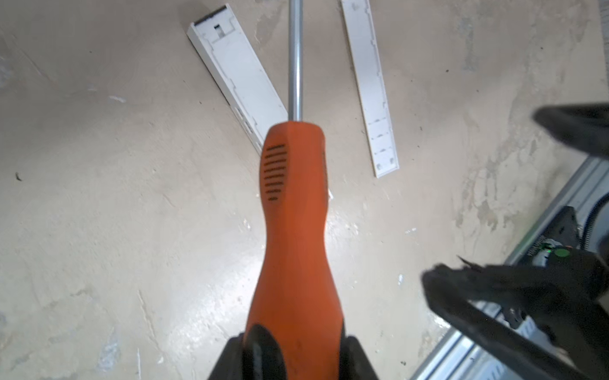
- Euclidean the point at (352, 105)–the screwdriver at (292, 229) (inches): 8.1
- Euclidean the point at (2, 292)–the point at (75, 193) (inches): 2.6
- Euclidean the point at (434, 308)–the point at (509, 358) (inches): 1.0
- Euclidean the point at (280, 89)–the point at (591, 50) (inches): 20.9
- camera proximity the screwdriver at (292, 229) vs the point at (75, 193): screwdriver at (292, 229)
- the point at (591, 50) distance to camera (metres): 0.465
